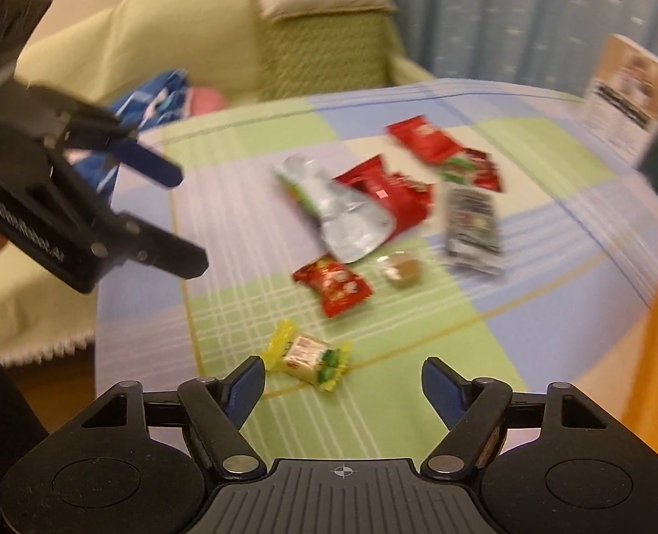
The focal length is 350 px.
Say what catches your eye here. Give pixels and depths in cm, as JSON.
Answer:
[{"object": "brown cube", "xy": [402, 270], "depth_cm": 22.1}, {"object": "red candy", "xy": [333, 283], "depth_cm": 20.3}, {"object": "silver pouch", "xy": [343, 213], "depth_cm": 23.9}, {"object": "yellow candy", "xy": [308, 355], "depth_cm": 18.0}, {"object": "grey packet", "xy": [474, 230], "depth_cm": 23.2}]

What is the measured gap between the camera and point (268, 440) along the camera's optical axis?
0.525 feet

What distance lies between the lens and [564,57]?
592mm

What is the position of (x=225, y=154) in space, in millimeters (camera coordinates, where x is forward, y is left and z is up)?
(319, 100, 110)

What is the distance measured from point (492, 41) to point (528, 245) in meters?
0.886

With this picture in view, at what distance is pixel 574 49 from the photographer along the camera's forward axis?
0.551 metres

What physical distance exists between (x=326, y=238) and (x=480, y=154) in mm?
199

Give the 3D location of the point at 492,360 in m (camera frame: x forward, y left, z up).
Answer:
(0.190, -0.098, -0.056)

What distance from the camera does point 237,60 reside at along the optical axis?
0.980 metres

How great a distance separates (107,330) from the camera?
0.644 ft

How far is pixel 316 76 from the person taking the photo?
3.136 ft

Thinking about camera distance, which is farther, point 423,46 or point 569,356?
point 423,46

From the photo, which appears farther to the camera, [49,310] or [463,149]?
[49,310]

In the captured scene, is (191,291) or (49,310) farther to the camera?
(49,310)

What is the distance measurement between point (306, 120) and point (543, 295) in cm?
29.5

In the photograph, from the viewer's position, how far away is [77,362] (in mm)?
922

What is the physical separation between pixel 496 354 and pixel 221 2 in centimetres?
118.1

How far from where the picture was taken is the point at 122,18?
0.790m
